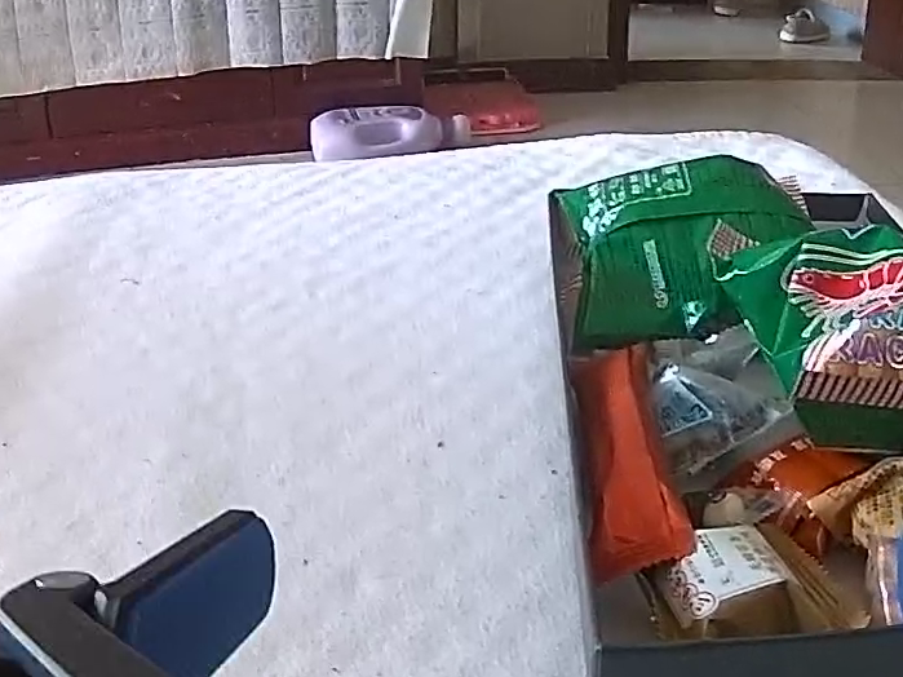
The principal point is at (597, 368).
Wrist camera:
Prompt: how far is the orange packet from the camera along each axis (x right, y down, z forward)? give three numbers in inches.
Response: 0.4, 2.3, 11.6

